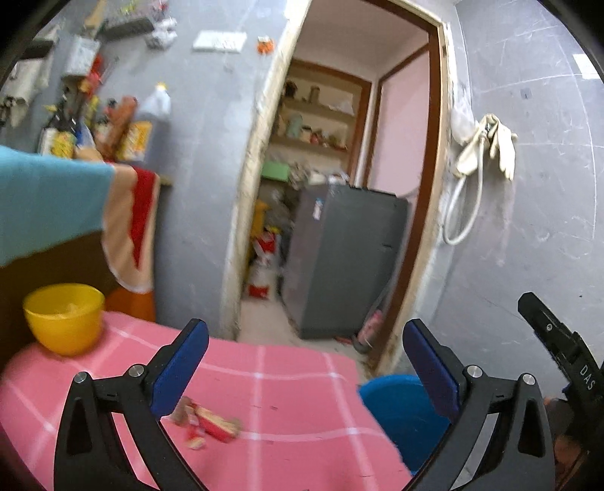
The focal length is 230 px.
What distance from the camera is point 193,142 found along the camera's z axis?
57.3 centimetres

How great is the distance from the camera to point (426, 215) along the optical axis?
84.7 centimetres

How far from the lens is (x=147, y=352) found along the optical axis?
0.826 feet

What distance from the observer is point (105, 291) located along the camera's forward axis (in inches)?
13.34

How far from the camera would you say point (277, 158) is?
1.87m

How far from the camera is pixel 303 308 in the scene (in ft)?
3.96

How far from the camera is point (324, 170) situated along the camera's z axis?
200.2 centimetres

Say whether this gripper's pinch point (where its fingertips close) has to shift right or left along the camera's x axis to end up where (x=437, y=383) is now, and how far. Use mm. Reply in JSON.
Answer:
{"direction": "right", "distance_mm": 51}

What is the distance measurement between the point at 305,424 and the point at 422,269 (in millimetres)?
816

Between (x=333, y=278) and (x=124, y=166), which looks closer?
(x=124, y=166)

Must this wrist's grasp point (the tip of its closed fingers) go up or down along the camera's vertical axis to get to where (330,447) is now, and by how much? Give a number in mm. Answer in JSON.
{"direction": "down", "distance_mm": 166}

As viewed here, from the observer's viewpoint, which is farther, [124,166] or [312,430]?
[124,166]

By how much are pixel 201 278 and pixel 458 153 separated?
1.09 metres

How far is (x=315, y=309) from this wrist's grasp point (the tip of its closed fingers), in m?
1.11

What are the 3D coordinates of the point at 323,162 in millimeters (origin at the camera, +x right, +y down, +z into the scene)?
(188, -831, 1986)

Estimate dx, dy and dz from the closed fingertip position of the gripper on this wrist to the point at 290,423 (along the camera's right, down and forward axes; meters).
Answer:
(-0.014, 0.157, 0.083)

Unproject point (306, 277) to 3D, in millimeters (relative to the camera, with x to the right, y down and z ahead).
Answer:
(18, 122, 1225)

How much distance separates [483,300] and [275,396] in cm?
79.3

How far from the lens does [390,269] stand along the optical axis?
1.26 m

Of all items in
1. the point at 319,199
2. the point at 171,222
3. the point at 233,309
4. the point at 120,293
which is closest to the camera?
the point at 120,293

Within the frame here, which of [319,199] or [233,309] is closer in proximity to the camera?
[233,309]

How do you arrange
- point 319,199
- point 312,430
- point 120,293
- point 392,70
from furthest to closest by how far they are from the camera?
1. point 392,70
2. point 319,199
3. point 120,293
4. point 312,430

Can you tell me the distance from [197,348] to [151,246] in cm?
50.8

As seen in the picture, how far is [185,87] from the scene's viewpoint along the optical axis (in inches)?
20.26

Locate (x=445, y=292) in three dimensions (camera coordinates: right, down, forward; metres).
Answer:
(0.607, 0.160, 0.847)

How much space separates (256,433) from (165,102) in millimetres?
681

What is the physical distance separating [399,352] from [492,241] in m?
0.63
